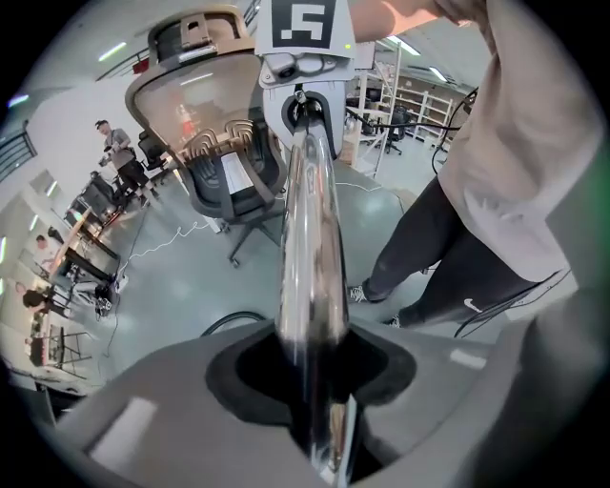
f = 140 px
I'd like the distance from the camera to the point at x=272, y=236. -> 99.3 cm, roughly.
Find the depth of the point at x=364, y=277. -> 89.5 cm from the camera.
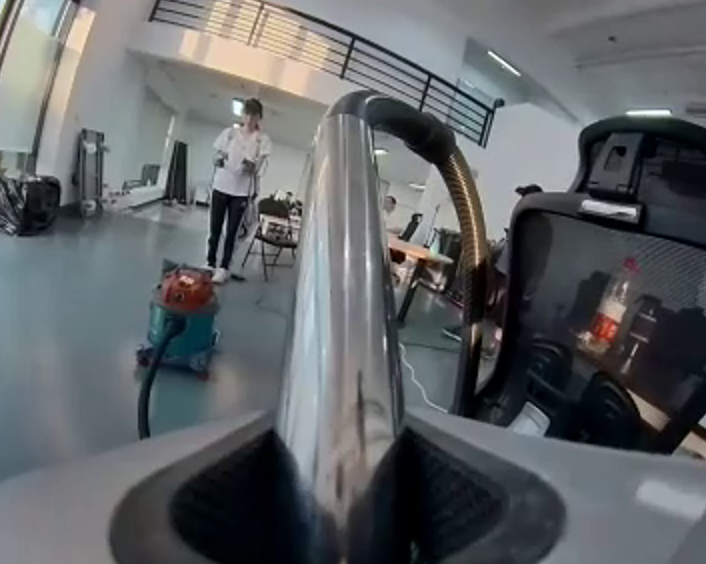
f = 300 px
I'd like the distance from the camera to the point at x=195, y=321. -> 122.9 cm, roughly.
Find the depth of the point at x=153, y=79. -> 386.4 cm from the camera.
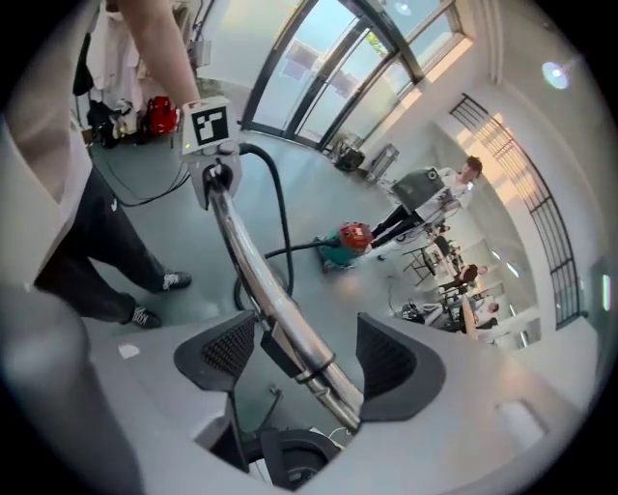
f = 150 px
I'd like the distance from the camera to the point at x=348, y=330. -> 110.8 cm, roughly.
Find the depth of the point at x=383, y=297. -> 156.5 cm from the camera.
